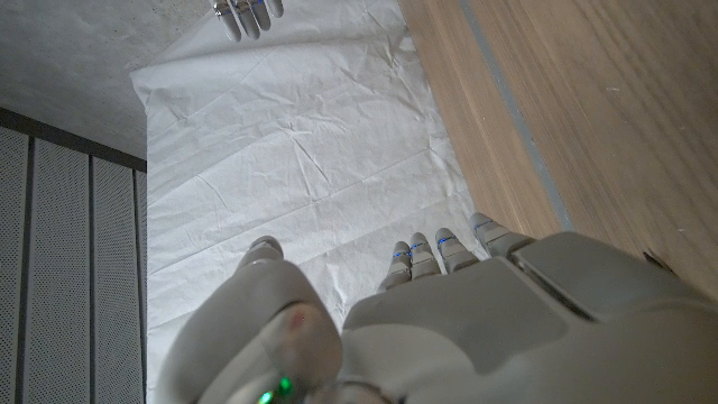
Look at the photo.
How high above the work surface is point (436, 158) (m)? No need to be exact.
0.04 m
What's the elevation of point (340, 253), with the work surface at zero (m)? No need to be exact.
0.29 m
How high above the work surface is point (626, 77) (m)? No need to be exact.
0.00 m
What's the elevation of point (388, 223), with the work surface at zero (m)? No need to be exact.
0.18 m
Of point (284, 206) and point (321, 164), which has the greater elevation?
point (284, 206)
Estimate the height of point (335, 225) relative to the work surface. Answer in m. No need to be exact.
0.29 m
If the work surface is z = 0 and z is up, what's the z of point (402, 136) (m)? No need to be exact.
0.09 m
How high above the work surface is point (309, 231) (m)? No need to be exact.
0.35 m
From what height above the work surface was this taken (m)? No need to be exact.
0.14 m
